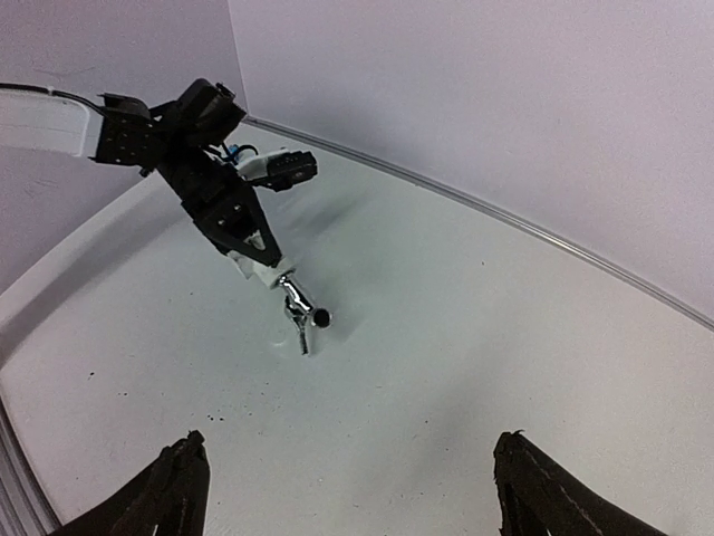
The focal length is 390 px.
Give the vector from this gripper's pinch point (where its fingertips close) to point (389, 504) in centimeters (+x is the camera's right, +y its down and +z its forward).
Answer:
(3.6, 17.1, 22.3)

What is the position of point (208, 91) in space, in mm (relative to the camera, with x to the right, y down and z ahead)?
(-151, -190, 364)

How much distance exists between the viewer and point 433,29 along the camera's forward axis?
0.47 meters

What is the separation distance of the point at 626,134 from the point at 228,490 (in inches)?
24.57

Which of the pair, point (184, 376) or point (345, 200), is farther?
point (345, 200)

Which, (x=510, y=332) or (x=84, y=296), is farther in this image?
(x=84, y=296)

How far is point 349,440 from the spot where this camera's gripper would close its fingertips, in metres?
0.29

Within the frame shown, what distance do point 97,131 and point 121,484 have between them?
0.37m

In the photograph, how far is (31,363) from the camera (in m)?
0.42

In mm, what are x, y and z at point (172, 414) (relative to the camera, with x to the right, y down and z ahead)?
(-199, 164, 381)

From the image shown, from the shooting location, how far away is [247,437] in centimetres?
36.7

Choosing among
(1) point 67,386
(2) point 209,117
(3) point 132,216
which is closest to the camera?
(2) point 209,117

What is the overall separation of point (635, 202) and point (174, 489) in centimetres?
58.9

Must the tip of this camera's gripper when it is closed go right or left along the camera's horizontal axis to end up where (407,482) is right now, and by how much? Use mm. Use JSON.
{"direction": "right", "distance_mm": 54}

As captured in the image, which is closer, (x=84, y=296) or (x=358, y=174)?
(x=84, y=296)

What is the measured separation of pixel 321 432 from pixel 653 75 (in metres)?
0.56

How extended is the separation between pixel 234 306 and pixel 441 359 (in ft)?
0.87

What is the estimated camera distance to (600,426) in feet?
1.13

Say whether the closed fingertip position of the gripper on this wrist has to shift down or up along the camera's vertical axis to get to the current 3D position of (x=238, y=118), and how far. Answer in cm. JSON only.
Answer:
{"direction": "up", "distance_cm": 22.0}

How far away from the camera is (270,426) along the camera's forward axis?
14.74 inches

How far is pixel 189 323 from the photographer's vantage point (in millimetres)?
465

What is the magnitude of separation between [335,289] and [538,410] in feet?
0.94

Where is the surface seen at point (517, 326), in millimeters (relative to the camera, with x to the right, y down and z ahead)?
(206, 71, 439)

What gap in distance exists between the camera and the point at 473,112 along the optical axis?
524mm

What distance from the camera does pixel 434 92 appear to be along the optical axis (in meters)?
0.54

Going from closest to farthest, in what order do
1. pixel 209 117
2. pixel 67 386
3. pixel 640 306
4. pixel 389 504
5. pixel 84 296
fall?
1. pixel 389 504
2. pixel 209 117
3. pixel 67 386
4. pixel 640 306
5. pixel 84 296

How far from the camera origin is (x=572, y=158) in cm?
46.4
